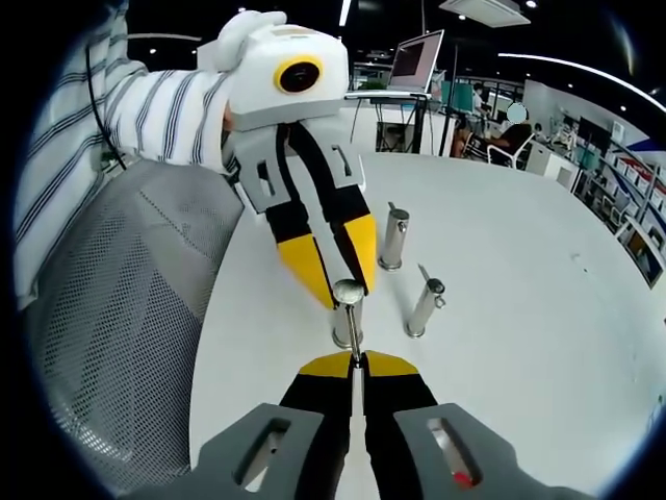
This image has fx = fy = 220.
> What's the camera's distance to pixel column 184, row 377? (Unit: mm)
154 mm
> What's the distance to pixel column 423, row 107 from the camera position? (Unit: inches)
25.7 in
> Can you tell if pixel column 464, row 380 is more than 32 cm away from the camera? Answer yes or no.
No
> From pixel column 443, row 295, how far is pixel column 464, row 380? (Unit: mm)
92 mm
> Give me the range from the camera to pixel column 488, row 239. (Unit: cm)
28.1 cm
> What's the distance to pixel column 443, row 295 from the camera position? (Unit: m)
0.211 m
